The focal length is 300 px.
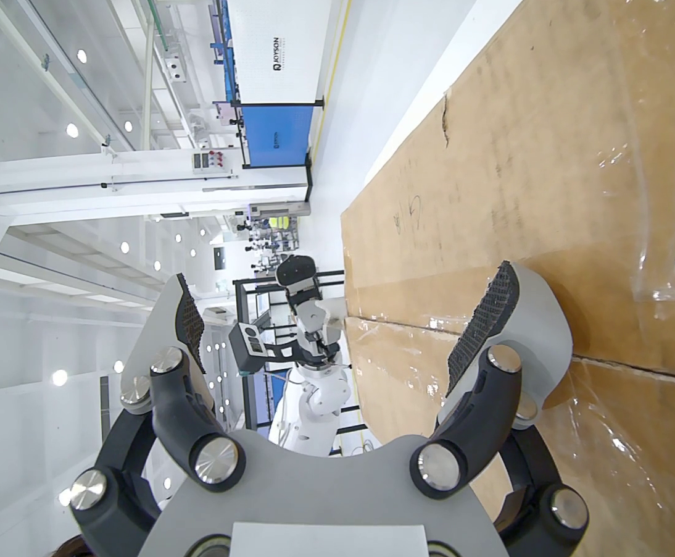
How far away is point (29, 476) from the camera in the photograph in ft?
11.740

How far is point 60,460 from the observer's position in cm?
407.6

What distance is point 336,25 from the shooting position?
2.561 m

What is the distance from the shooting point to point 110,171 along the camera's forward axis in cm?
307.0

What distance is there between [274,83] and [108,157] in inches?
78.97

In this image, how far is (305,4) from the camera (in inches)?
91.78

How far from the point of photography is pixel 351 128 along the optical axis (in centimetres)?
259.6

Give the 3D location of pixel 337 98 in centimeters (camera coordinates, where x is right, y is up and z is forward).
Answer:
(-2.8, 182.5, 286.7)

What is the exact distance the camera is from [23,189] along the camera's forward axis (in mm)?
2957

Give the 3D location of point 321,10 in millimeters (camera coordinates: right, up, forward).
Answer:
(-161, 2388, 2403)

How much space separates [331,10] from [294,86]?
2.927ft

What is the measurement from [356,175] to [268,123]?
68.08 inches

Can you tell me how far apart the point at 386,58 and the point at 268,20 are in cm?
143.0

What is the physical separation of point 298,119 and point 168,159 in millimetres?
1589

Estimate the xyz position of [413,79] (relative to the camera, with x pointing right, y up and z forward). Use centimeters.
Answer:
(41.4, 110.7, 154.5)

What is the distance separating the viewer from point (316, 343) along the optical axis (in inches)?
16.38

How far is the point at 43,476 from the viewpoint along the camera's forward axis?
12.397ft

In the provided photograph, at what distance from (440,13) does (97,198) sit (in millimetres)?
3660
